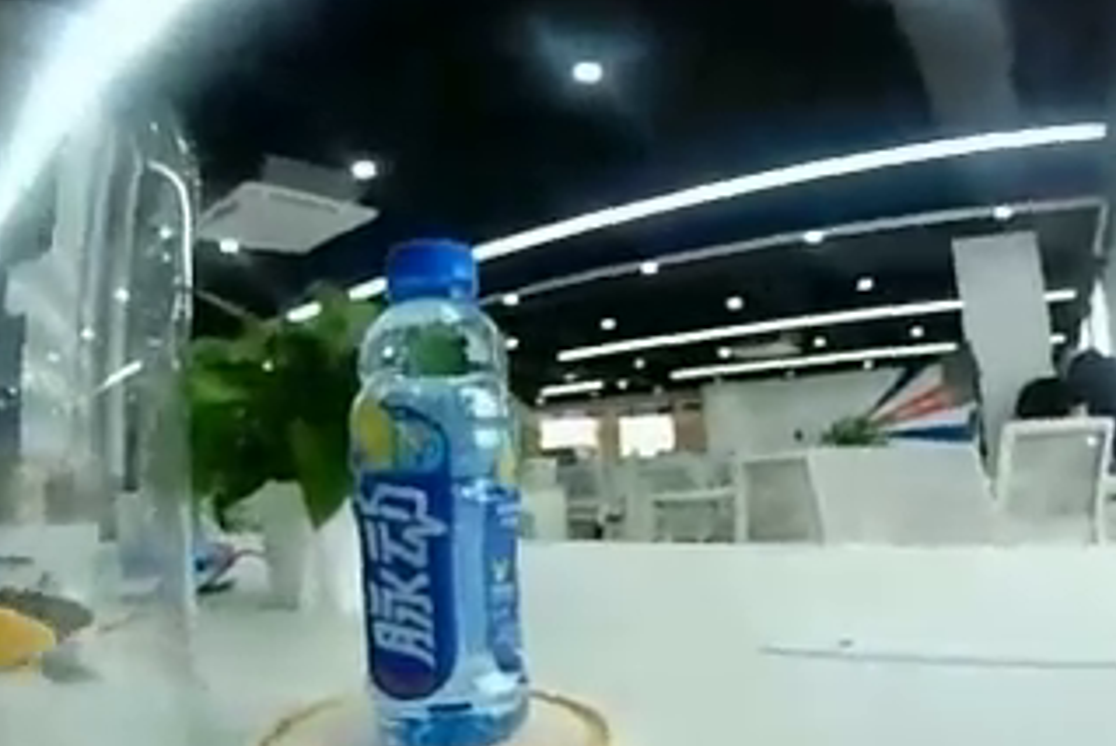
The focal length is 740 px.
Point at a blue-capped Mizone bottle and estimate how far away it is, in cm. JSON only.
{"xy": [435, 418], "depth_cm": 27.6}
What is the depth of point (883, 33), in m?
2.543
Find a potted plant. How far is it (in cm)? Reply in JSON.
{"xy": [271, 387], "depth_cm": 59.9}
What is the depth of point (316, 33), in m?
2.623
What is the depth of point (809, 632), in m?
0.504
